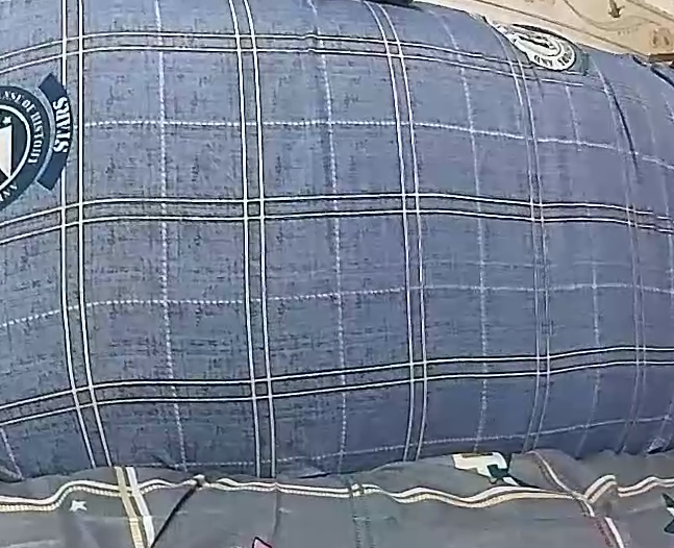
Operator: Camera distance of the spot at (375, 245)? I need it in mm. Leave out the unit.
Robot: 602
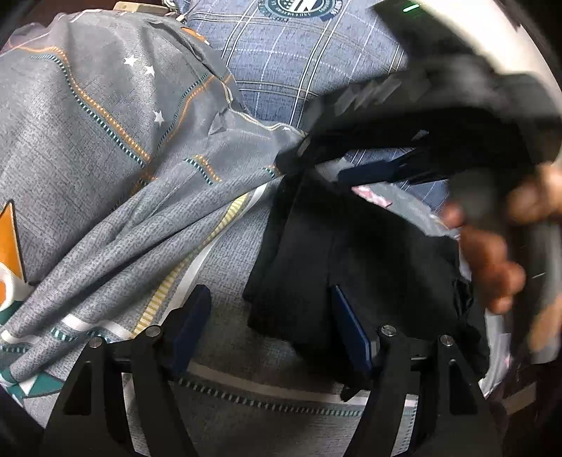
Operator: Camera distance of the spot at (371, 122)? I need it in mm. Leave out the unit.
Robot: 61
